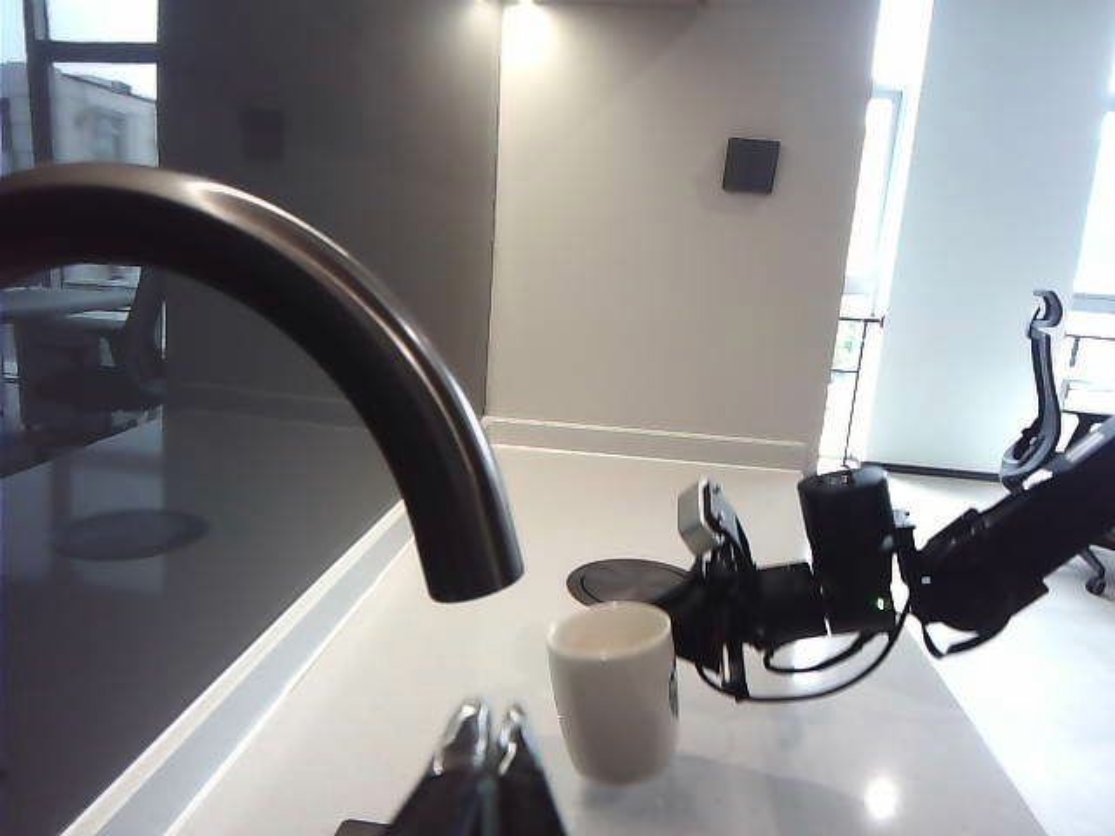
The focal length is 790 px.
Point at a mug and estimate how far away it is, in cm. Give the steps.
Pixel: (614, 669)
Endpoints: (557, 700), (674, 685)
Apparent size = √((674 − 557)² + (700 − 685)²) = 118 px
True size ≈ 7.9 cm
Distance = focal length × true size / apparent size = 790 × 7.9 / 118 = 52.9 cm
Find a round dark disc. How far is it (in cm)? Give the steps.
Pixel: (145, 532)
Endpoints: (128, 511), (132, 558)
Apparent size = √((132 − 128)² + (558 − 511)²) = 47 px
True size ≈ 3.0 cm
Distance = focal length × true size / apparent size = 790 × 3.0 / 47 = 50.4 cm
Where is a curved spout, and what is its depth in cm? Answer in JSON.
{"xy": [110, 213], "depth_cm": 16.6}
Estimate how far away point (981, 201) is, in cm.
341.4
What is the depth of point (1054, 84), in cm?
328.1
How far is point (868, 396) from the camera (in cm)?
368.3
